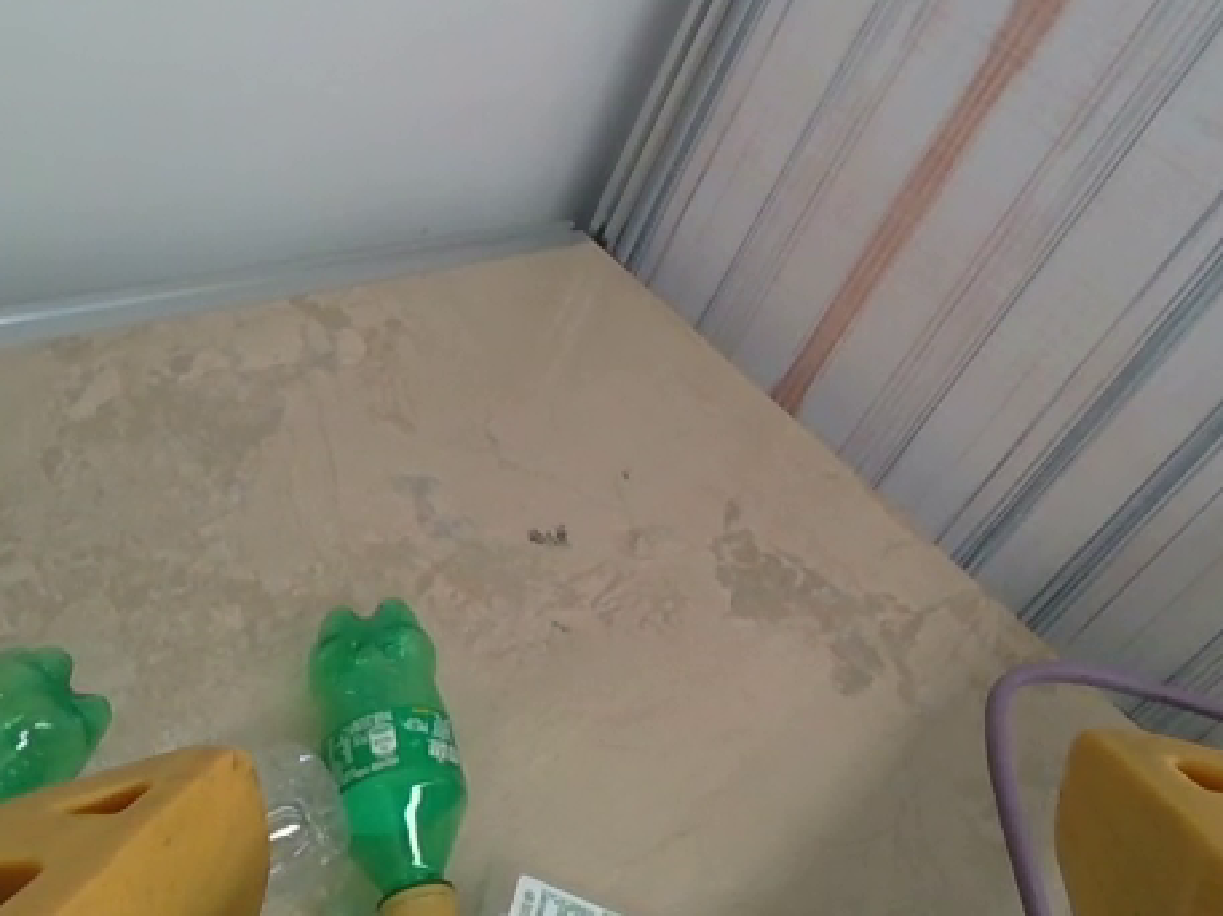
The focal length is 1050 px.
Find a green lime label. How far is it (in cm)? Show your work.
Position in the image: (413, 735)
Endpoints: (322, 755), (454, 733)
Size in the image = √((454 − 322)² + (755 − 733)²) = 134 px
Physical size ≈ 5.9 cm
Depth = focal length × physical size / size in the image = 1050 × 5.9 / 134 = 46.2 cm
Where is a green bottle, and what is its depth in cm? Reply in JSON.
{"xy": [6, 729], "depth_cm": 40.9}
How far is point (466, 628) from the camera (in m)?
0.606
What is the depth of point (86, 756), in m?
0.436
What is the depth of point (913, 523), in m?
0.882
